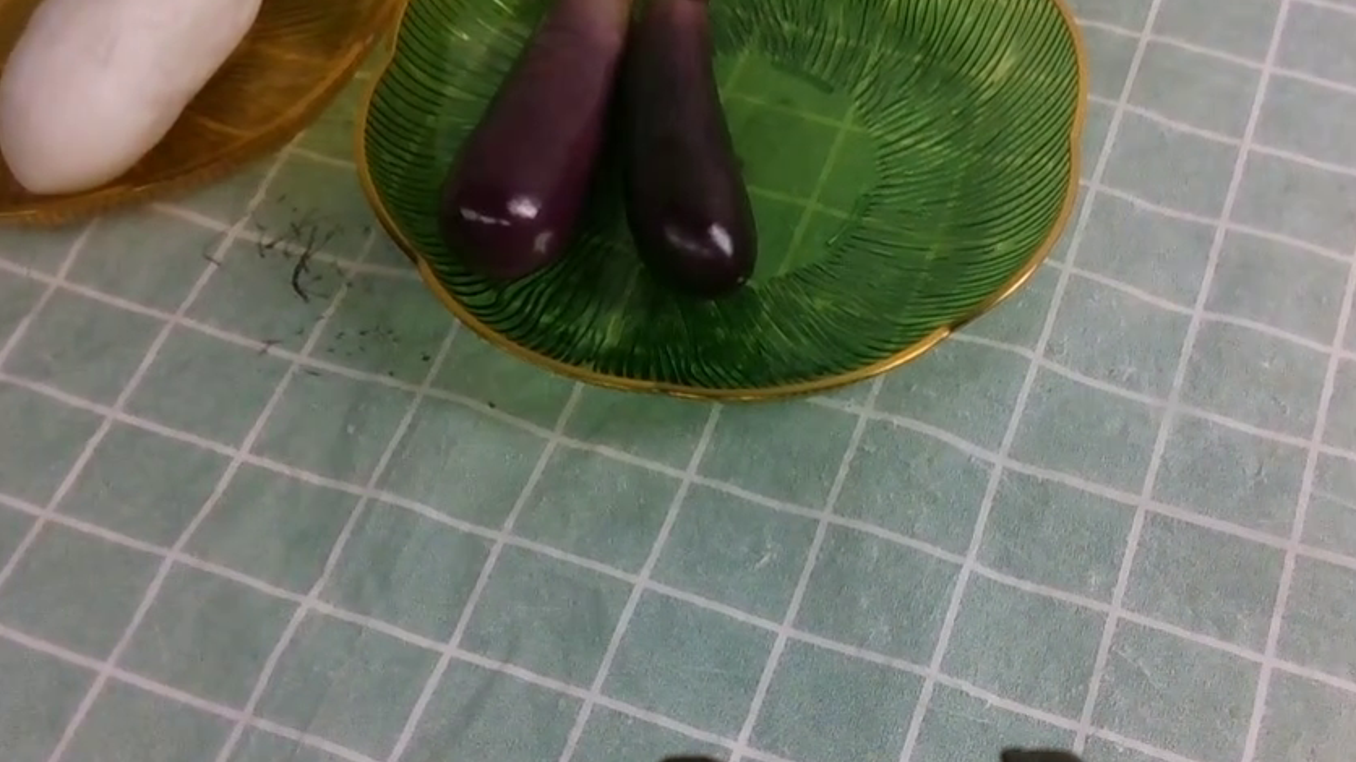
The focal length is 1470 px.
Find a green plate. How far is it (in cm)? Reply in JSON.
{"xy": [899, 54], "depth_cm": 56.1}
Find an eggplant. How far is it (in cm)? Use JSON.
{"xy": [518, 184], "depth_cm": 48.2}
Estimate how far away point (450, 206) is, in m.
0.483
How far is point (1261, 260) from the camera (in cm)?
52.1
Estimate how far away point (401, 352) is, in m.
0.500
